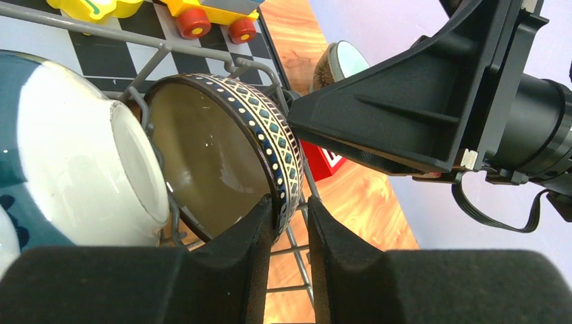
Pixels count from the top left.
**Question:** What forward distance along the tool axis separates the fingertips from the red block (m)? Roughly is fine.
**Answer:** About 0.15 m

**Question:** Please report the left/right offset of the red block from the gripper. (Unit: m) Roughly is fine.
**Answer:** Right by 0.04 m

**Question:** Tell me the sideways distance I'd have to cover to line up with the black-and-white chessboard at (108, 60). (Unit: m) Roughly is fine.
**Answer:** Left by 0.13 m

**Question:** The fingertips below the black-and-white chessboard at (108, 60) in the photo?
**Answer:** Yes

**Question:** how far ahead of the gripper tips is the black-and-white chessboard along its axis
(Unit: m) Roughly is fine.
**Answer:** About 0.10 m

